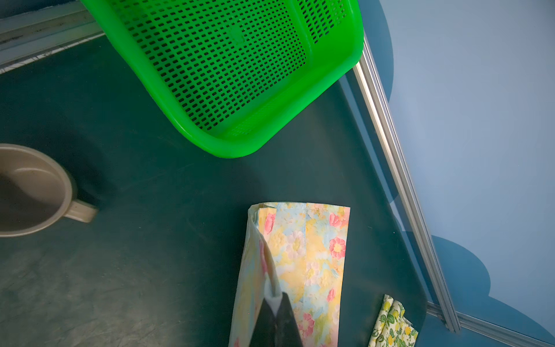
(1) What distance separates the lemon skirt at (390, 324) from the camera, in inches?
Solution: 21.2 inches
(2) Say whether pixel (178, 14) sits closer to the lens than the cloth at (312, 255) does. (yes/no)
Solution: yes
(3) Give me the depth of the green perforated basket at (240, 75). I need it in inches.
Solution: 12.2 inches
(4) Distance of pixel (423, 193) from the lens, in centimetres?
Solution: 52.7 centimetres
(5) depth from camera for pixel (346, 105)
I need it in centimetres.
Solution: 47.9 centimetres
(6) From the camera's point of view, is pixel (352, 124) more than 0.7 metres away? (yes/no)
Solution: no
